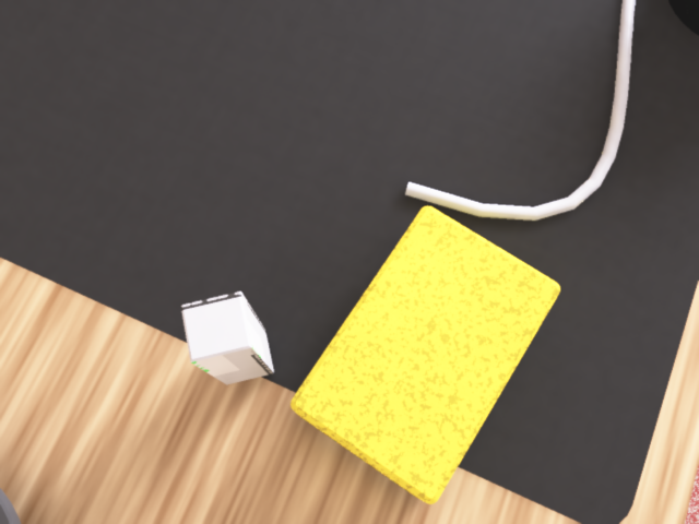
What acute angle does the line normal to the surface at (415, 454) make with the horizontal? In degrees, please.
90

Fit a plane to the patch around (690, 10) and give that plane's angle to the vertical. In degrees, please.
0

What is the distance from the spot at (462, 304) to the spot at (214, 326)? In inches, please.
3.5

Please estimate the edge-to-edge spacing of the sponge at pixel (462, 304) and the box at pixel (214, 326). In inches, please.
0.7

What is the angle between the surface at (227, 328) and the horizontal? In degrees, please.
0

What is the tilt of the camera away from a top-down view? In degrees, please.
17

